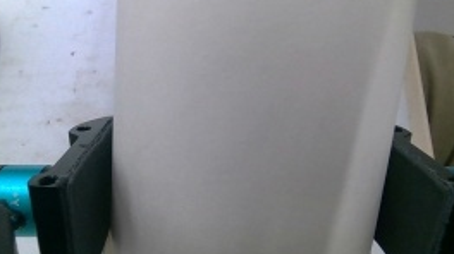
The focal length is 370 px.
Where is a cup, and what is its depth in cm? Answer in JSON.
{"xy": [250, 120], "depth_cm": 6.7}
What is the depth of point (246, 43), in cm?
6.4
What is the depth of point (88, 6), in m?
0.250
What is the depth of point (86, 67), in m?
0.234
